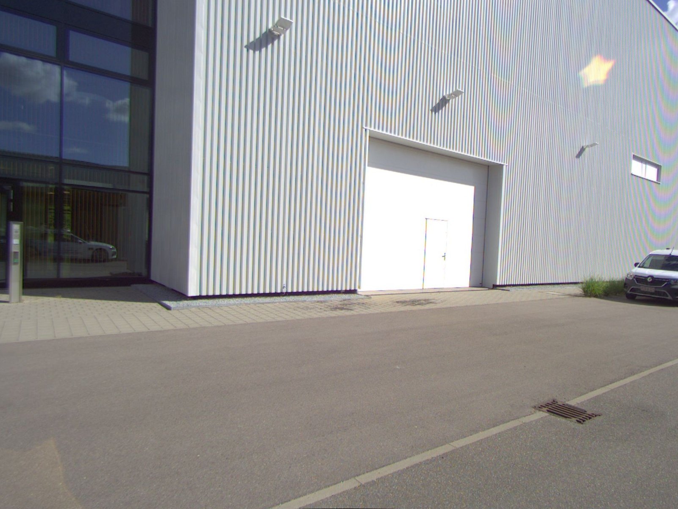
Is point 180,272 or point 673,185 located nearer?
point 180,272

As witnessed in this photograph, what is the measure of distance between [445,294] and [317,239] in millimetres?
4227

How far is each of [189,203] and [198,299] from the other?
1.93m

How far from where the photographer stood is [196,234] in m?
8.88

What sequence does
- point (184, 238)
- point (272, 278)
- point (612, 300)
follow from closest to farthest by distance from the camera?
point (184, 238) < point (272, 278) < point (612, 300)

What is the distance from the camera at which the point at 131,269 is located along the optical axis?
11.7 metres

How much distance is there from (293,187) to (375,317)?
3891mm

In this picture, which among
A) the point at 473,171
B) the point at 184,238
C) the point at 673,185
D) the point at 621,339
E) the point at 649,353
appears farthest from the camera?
the point at 673,185

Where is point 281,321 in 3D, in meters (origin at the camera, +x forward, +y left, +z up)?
(7.45, 1.03, -1.14)

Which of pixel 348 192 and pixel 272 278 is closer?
pixel 272 278

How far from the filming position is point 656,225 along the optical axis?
80.8ft

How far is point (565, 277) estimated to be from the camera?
60.3 feet

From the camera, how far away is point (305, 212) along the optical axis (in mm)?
10407

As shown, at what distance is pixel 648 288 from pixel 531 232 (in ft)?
14.2

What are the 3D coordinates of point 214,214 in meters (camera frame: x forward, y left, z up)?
(9.11, 2.70, 0.84)

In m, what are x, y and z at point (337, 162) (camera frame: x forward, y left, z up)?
(10.86, 0.06, 2.29)

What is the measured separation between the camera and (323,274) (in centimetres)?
1081

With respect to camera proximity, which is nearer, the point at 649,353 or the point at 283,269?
the point at 649,353

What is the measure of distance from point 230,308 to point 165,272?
2.94 metres

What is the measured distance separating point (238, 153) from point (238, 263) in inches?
92.6

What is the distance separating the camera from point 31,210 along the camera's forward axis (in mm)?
10370

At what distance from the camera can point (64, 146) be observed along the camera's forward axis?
10784mm

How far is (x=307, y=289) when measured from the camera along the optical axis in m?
10.7
